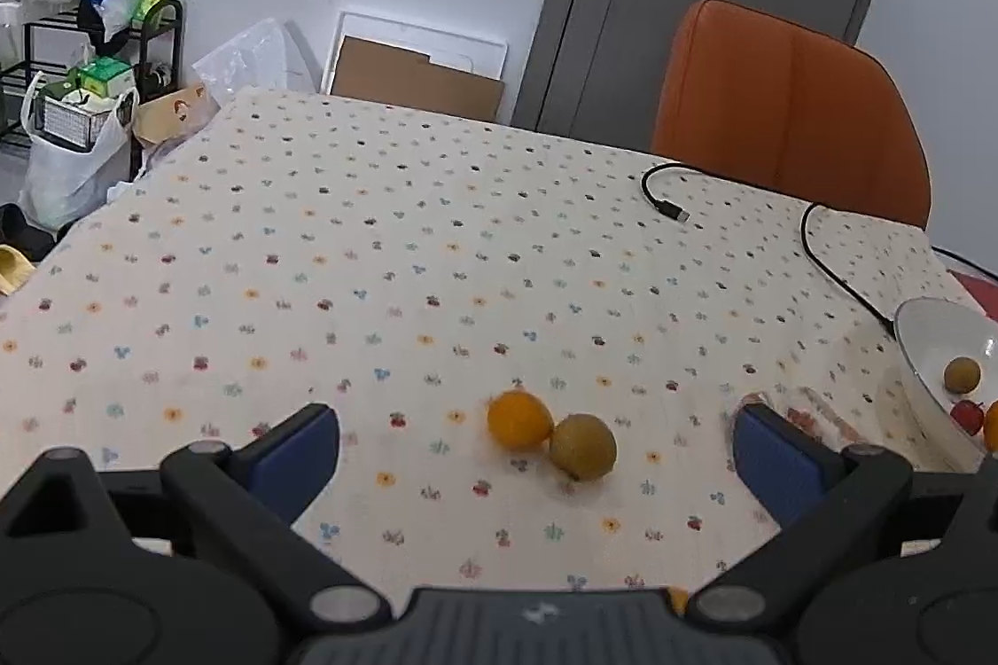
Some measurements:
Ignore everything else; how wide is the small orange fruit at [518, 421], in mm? The small orange fruit at [518, 421]: about 26 mm.
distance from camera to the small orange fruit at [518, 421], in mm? It's roughly 264 mm from the lens.
